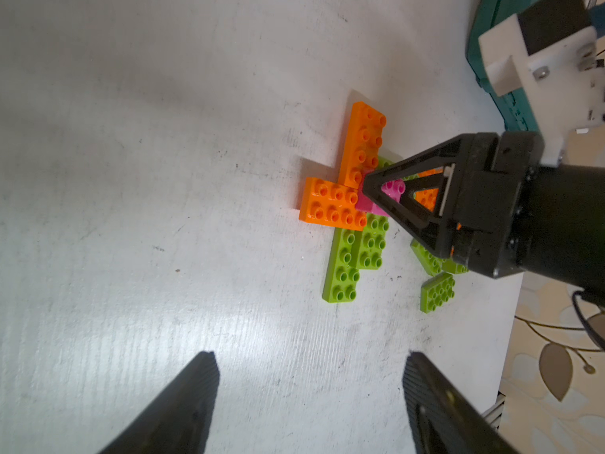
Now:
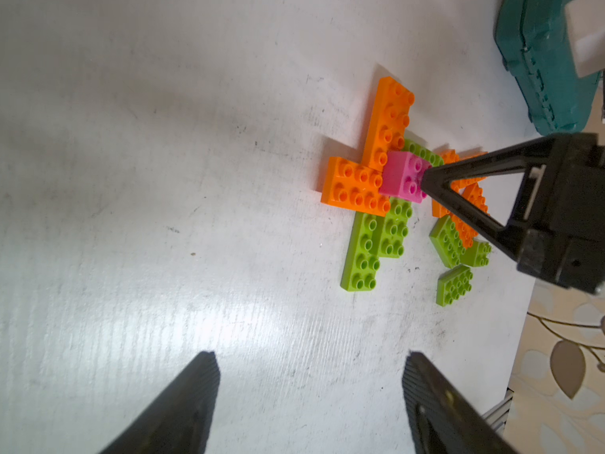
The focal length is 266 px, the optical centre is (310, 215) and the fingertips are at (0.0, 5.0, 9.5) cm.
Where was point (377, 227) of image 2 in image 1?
[355, 241]
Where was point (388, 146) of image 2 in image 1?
[362, 165]
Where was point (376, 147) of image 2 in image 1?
[351, 166]
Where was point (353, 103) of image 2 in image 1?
[330, 125]
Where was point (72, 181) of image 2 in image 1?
[63, 207]
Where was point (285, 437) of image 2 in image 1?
[271, 445]
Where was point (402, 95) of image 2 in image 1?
[374, 118]
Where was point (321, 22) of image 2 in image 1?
[296, 53]
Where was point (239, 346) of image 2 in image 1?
[224, 357]
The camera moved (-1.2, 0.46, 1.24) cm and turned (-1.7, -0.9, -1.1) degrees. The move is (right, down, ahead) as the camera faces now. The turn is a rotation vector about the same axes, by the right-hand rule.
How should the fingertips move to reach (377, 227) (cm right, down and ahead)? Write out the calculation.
Same point in image 1: (355, 241)
Lens distortion: small
Corrected for the turn = (355, 241) rotated by (1.7, 0.9, 1.1) degrees = (359, 234)
Parallax in x = 359 - 377 = -18 px
Pixels from centre = 359 - 310 = 49 px
Depth = (focal length * move right - pixels from centre * move ahead) / parallax = (266 * (-1.2) - 49 * 1.24) / (-18) = (-319.2 - 60.76) / (-18) = -379.96 / (-18) = 21.1 cm
Right of the camera = (x - centre x) * depth / focal length = (377 - 310) * 21.1 / 266 = 5.3 cm
Down from the camera = (y - centre y) * depth / focal length = (227 - 215) * 21.1 / 266 = 1.0 cm
Offset = (right, down, depth) - fingertips = (5.3, 1.0, 21.1) - (0.0, 5.0, 9.5) = (5.3, -4.0, 11.6) cm
If I closed now, would that point be between the fingertips? no
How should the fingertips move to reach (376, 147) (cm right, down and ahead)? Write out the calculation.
Same point in image 1: (351, 166)
Lens distortion: small
Corrected for the turn = (351, 166) rotated by (1.7, 0.9, 1.1) degrees = (357, 159)
Parallax in x = 357 - 376 = -19 px
Pixels from centre = 357 - 310 = 47 px
Depth = (focal length * move right - pixels from centre * move ahead) / parallax = (266 * (-1.2) - 47 * 1.24) / (-19) = (-319.2 - 58.28) / (-19) = -377.48 / (-19) = 19.9 cm
Right of the camera ~ 4.9 cm
Down from the camera ~ -4.8 cm
Offset = (right, down, depth) - fingertips = (4.9, -4.8, 19.9) - (0.0, 5.0, 9.5) = (4.9, -9.8, 10.4) cm
If I closed now, would that point be between the fingertips? no
